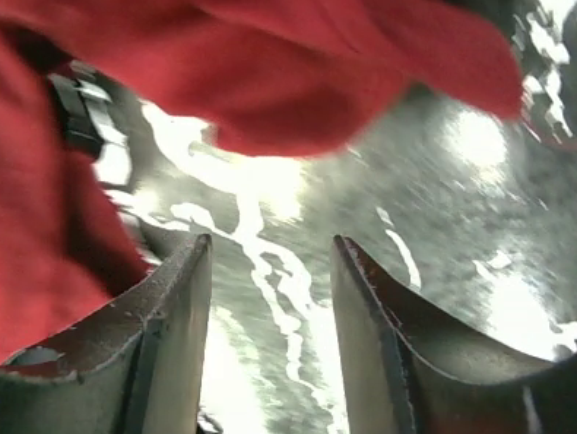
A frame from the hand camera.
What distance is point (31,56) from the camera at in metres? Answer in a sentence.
It's roughly 0.163 m from the lens.
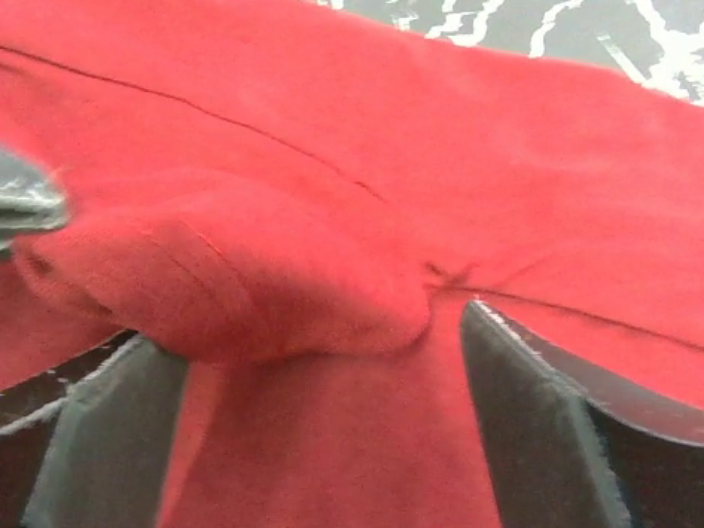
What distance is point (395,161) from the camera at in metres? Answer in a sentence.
It's roughly 0.215 m from the lens.
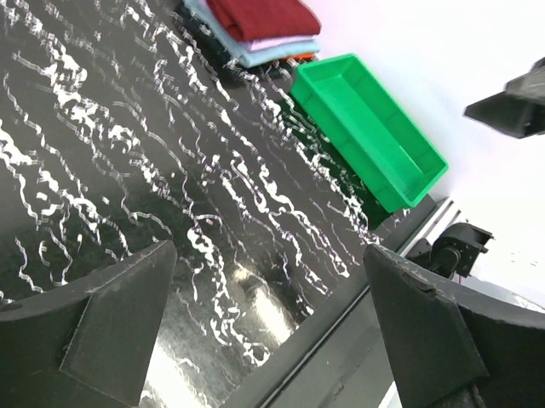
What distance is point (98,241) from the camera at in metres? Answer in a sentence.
It's roughly 0.402 m from the lens.
